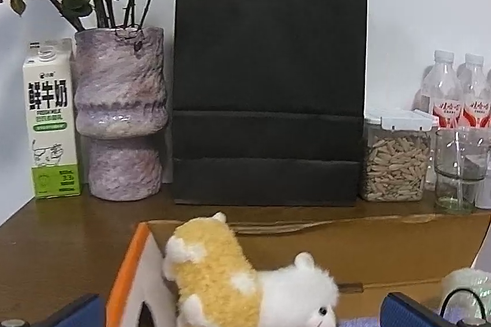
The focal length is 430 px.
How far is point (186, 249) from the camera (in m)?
0.30
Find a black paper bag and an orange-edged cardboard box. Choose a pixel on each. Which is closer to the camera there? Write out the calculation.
Black paper bag: at (271, 87), depth: about 55.1 cm
Orange-edged cardboard box: at (126, 272), depth: about 26.5 cm
Depths: 26.5 < 55.1
Closer to the camera: orange-edged cardboard box
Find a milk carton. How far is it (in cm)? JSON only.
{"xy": [51, 122], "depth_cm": 57.5}
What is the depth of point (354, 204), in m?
0.59
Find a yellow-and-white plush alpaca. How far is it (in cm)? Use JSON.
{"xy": [248, 295], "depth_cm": 28.3}
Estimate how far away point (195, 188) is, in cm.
58.7
